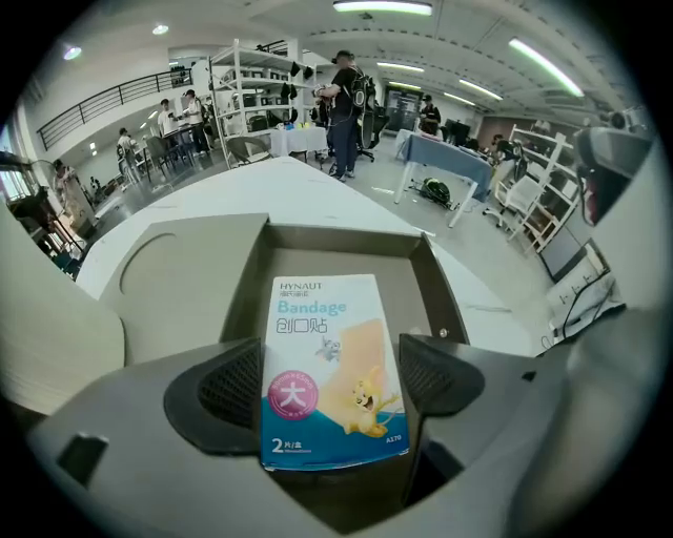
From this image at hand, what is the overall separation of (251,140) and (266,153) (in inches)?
11.48

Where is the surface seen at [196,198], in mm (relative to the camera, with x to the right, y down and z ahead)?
(-336, -162, 295)

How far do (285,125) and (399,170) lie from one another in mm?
2107

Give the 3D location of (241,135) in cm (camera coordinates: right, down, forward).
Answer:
(-131.7, -183.8, 167.1)

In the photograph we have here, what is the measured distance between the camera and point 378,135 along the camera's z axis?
244.6cm

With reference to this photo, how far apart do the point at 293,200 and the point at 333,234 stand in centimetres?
16.9

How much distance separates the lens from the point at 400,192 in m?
1.675

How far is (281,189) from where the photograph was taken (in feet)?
1.003

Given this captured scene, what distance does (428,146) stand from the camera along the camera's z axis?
3.678 ft

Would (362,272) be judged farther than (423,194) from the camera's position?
No

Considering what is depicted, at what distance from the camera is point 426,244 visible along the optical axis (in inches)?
6.03

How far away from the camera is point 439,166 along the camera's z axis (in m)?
1.175

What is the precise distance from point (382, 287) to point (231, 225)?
0.158 m

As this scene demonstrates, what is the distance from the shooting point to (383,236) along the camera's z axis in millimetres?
159

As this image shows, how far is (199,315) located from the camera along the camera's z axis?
0.080 metres

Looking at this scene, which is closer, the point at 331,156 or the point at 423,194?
the point at 423,194

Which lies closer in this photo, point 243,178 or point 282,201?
point 282,201

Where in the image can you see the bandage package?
[321,321]
